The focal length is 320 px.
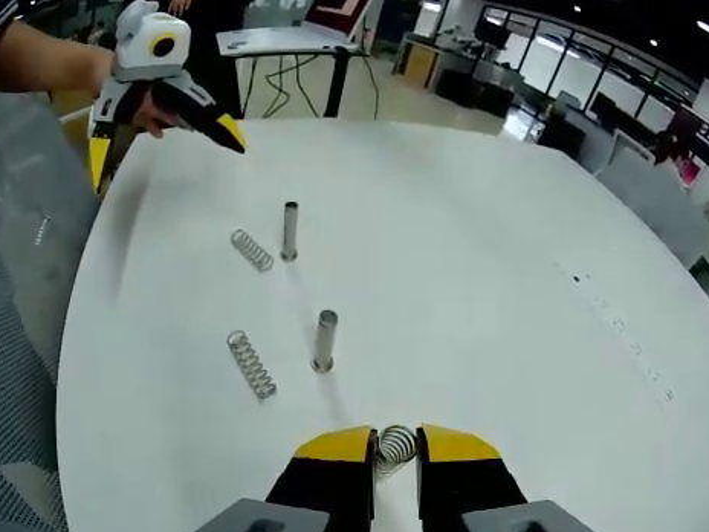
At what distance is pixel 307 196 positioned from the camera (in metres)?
0.387

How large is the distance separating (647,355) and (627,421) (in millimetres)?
136

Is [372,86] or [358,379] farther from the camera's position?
[372,86]

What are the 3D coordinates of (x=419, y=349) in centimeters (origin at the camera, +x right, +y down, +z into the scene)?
(5.2, 6.7, 25.0)

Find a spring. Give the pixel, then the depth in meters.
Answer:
(396, 442), 0.113 meters

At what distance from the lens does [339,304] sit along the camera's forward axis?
0.271 meters

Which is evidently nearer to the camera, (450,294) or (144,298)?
(144,298)

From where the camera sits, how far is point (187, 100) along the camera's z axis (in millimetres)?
270

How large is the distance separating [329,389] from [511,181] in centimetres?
52.8

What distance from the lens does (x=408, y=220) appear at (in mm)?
382

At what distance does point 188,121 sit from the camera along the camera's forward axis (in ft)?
0.933

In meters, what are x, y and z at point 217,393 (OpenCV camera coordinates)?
(-0.096, 0.085, 0.196)

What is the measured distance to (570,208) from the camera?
0.542m

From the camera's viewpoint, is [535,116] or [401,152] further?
[535,116]

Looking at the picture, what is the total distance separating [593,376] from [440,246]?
0.223 metres

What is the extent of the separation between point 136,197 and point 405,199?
355 millimetres

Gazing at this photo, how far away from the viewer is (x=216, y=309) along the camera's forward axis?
24.7 centimetres

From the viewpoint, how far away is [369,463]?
78mm
